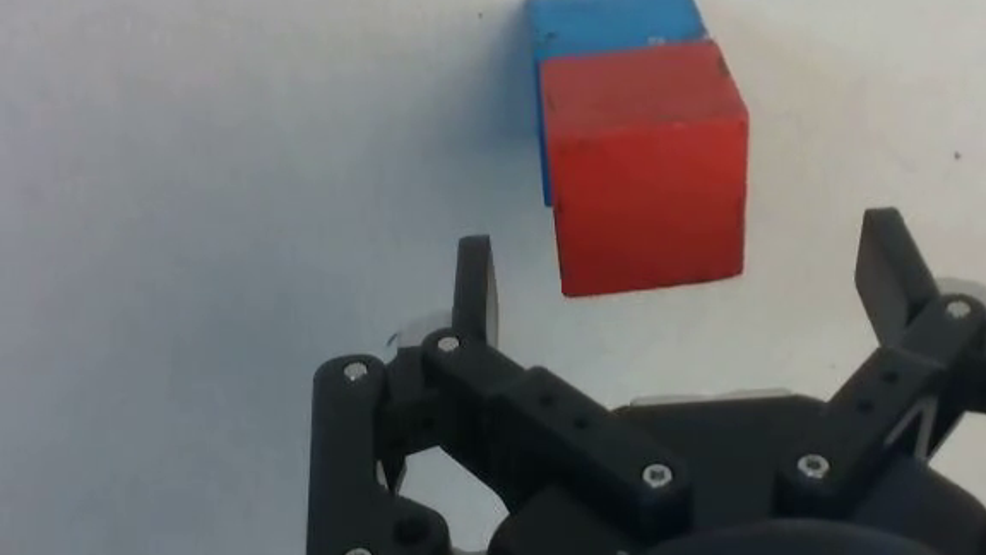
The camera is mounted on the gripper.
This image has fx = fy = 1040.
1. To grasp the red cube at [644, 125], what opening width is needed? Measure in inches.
1.9 inches
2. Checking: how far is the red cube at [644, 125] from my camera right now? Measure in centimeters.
24.9 centimeters
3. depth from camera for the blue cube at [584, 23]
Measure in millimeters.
308 millimeters
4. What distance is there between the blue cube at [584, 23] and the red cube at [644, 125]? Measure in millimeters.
76 millimeters
